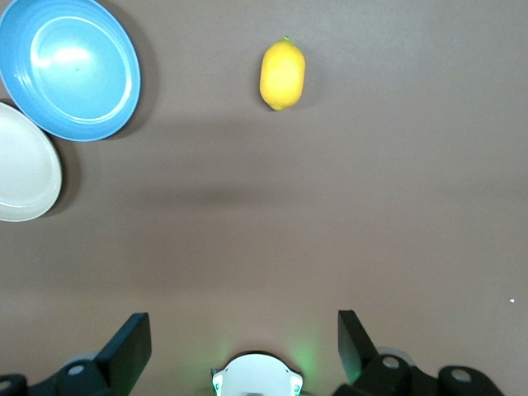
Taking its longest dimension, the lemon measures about 0.094 m.
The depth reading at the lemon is 0.395 m.
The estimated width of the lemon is 0.055 m.
